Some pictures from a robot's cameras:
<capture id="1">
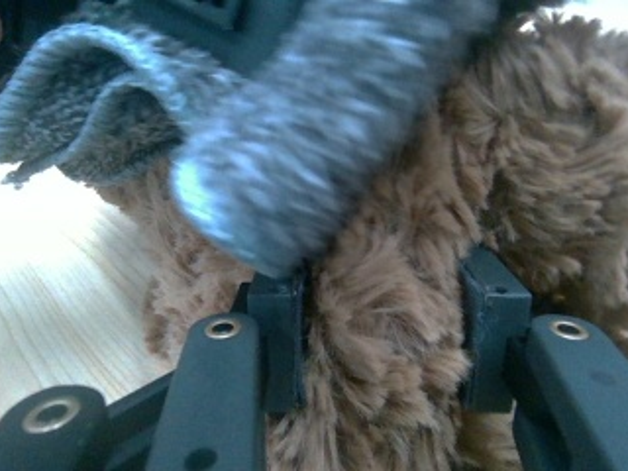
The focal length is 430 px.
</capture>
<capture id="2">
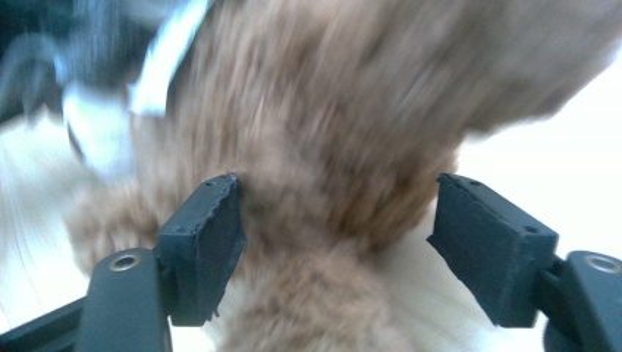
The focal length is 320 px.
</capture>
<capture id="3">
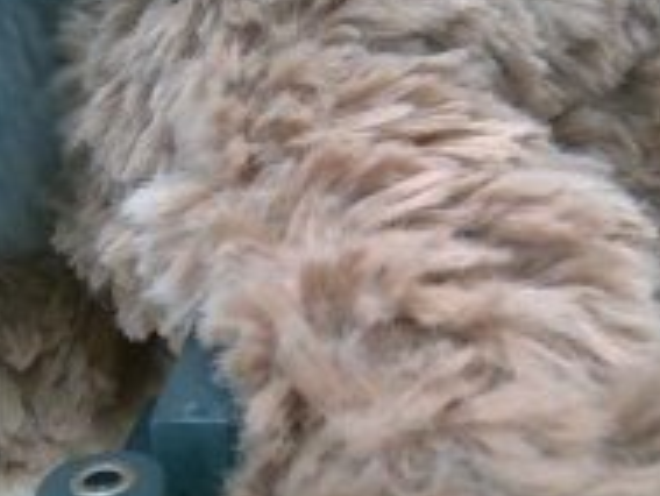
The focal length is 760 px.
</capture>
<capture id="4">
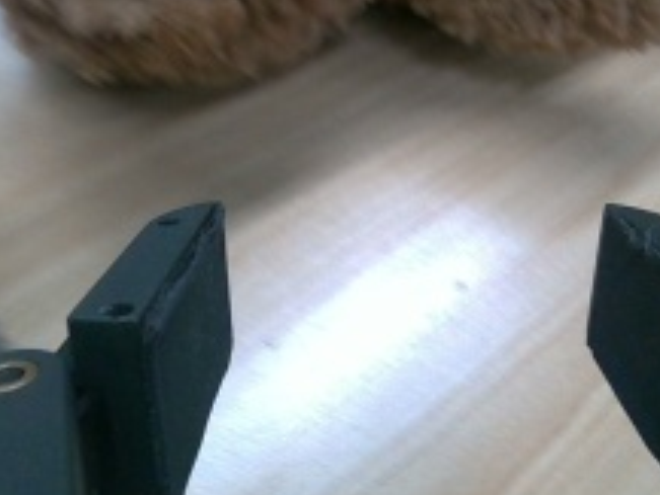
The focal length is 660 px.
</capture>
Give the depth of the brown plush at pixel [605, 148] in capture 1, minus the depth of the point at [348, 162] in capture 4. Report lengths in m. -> -0.134 m.
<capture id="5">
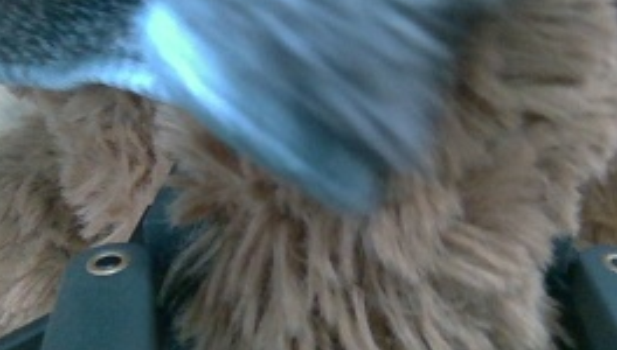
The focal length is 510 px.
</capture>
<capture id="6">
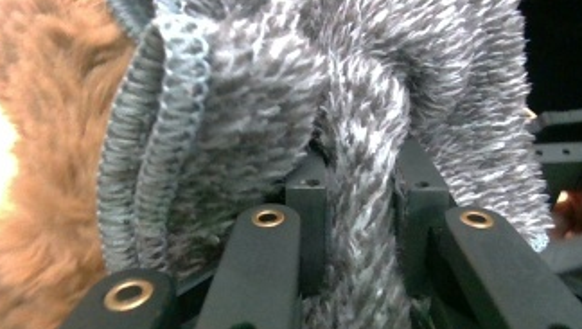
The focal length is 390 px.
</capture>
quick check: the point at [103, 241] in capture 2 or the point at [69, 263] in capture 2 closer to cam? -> The point at [103, 241] in capture 2.
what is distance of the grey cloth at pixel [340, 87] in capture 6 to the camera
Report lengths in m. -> Roughly 0.086 m.
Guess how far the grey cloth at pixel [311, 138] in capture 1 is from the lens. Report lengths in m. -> Roughly 0.084 m.
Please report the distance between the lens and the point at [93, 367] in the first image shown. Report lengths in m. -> Roughly 0.186 m.
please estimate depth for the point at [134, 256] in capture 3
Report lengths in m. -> Roughly 0.086 m.
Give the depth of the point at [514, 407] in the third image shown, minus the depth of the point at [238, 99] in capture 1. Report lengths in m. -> -0.023 m.
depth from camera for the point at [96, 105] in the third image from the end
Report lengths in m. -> Roughly 0.210 m.
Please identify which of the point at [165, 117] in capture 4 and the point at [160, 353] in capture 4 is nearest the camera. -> The point at [160, 353] in capture 4.
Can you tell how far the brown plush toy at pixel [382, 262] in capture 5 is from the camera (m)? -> Roughly 0.069 m.
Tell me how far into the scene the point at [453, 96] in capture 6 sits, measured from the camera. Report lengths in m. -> Roughly 0.094 m.
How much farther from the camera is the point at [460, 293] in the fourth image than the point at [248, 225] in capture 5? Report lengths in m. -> 0.112 m.
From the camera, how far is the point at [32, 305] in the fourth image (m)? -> Roughly 0.168 m.
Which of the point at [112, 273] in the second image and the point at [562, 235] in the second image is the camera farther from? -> The point at [562, 235] in the second image.
